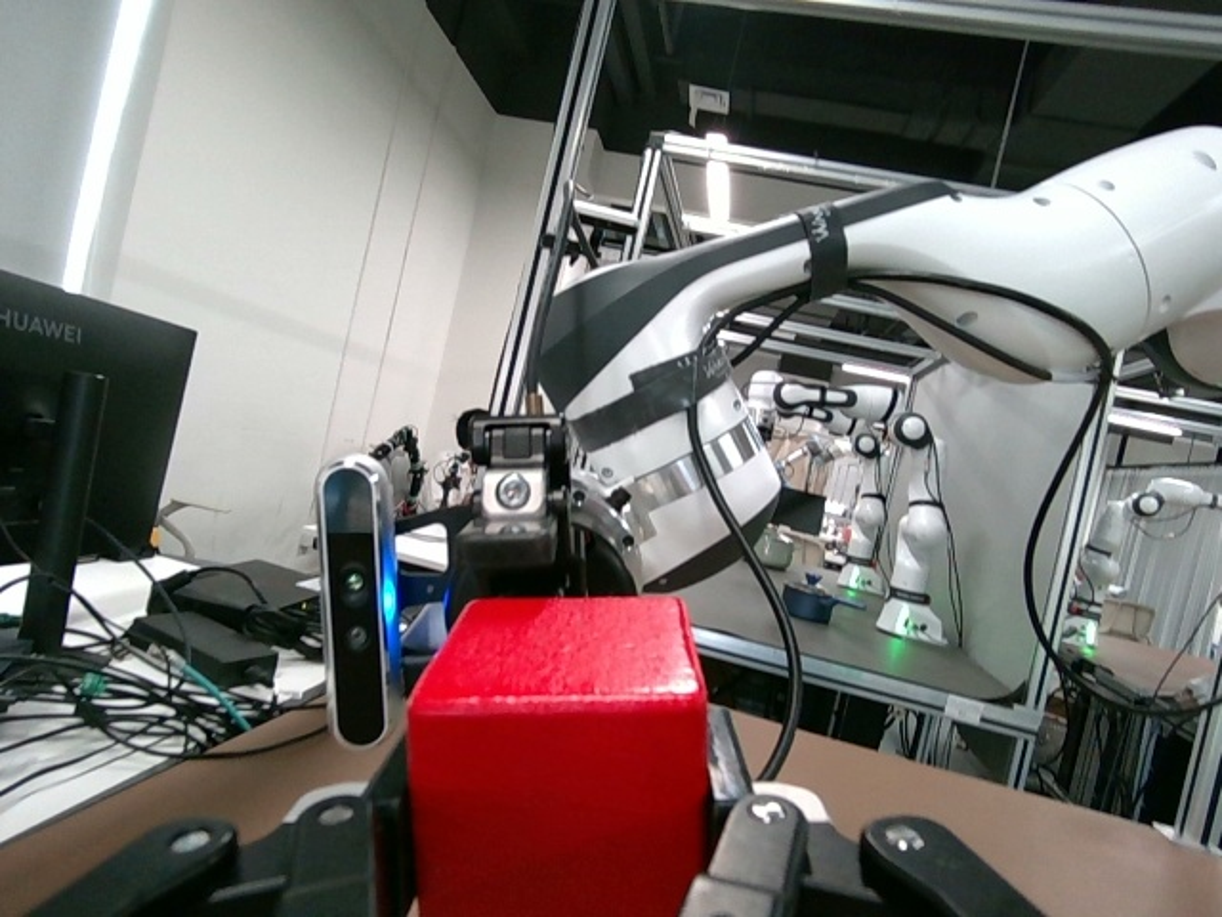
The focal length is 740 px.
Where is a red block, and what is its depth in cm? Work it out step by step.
Position in the image: (556, 755)
Endpoints: (407, 756), (707, 756)
Apparent size = 707 - 407 = 300 px
Real size ≈ 4.9 cm
Distance = focal length · real size / apparent size = 740 · 4.9 / 300 = 12.1 cm
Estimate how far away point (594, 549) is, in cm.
24.3
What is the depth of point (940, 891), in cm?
9.5
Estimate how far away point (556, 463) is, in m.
0.213
